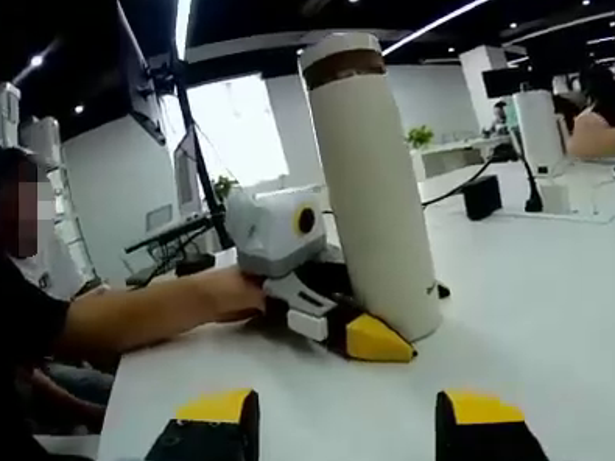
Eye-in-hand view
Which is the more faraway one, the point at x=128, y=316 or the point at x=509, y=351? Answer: The point at x=128, y=316.
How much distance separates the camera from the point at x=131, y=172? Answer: 414.5 cm.
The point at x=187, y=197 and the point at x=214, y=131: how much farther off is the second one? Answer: 365.8 cm.
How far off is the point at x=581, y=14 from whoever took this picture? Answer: 315.3 cm.
